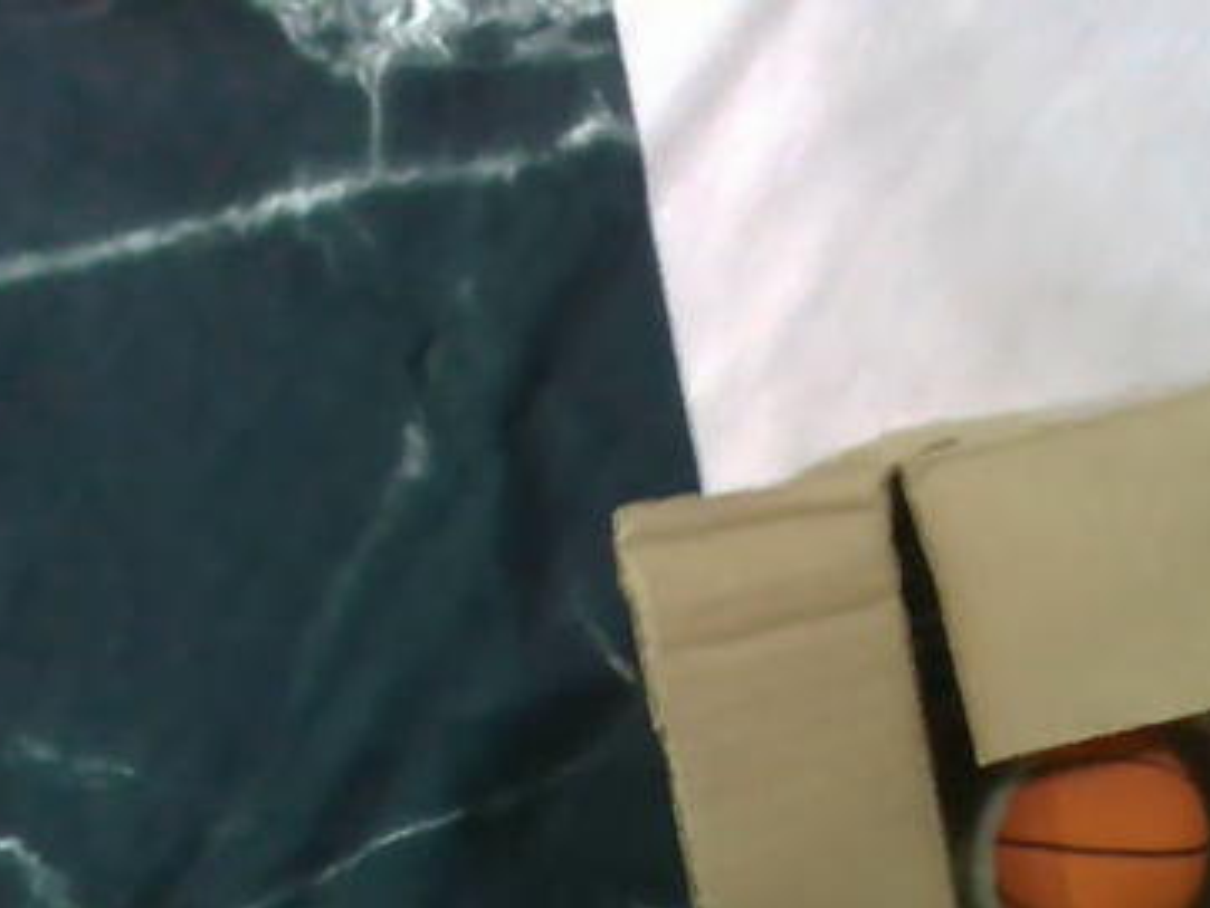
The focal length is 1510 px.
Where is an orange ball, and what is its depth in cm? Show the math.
Position in the image: (1101, 852)
Opposite edges: (997, 849), (1208, 849)
Size in pixels = 1208 - 997 = 211 px
Physical size ≈ 5.1 cm
Distance from the camera = focal length × physical size / size in pixels = 1510 × 5.1 / 211 = 36.5 cm
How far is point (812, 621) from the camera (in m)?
0.264
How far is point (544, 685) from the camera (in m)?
0.413
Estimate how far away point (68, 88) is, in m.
0.402
